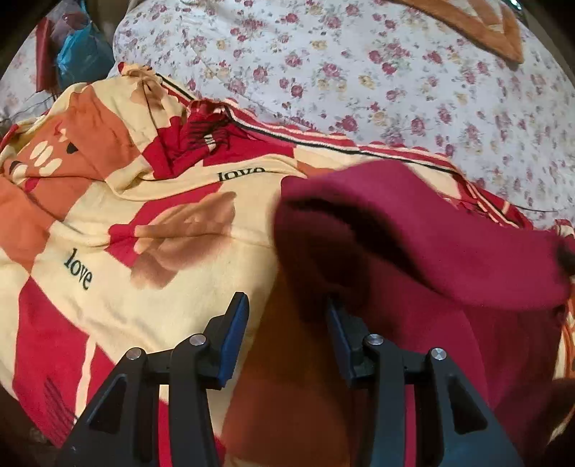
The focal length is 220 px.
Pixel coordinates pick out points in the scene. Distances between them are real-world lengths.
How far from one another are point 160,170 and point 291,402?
283mm

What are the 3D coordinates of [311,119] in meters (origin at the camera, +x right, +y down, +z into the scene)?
(0.035, -0.182, 0.295)

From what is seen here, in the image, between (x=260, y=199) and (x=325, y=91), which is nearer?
(x=260, y=199)

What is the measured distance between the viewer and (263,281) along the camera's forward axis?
155 millimetres

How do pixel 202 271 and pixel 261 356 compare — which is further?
pixel 202 271

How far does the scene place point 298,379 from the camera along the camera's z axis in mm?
113

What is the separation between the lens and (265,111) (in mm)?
299

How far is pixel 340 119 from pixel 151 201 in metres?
0.28

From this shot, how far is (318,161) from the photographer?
27.7 cm

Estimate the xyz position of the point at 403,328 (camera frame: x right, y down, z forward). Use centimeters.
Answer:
(7.0, 5.3, 11.3)

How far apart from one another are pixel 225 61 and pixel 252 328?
0.40 m

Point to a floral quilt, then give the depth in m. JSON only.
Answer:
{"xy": [359, 72], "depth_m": 0.251}

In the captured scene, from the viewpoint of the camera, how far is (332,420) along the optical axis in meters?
0.10

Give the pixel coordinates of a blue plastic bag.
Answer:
(77, 59)

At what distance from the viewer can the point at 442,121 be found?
0.25 meters

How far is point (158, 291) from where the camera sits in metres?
0.14

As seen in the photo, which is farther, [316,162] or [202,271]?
[316,162]

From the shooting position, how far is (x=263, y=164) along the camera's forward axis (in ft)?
0.83

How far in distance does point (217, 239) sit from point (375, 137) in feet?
0.88
